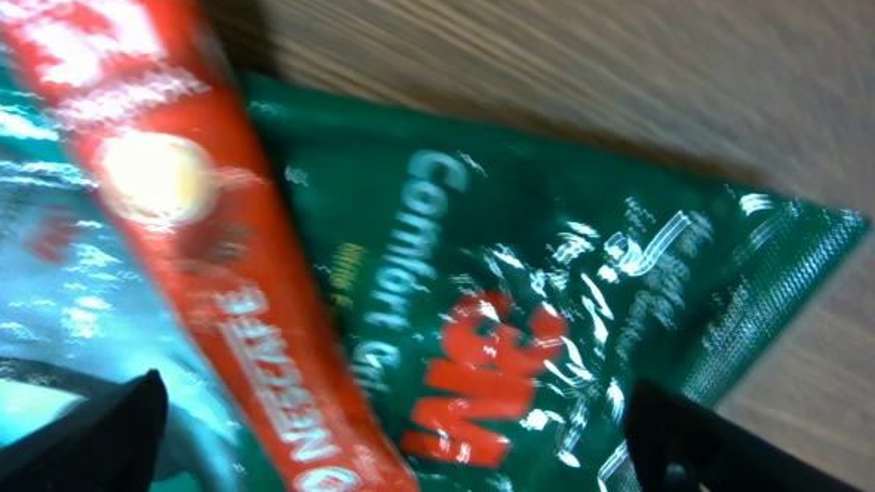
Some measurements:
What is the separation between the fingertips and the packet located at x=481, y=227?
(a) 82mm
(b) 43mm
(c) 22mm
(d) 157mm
(b) 43mm
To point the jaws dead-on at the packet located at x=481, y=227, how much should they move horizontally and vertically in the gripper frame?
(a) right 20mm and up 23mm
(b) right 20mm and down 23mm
(a) right 20mm and up 23mm
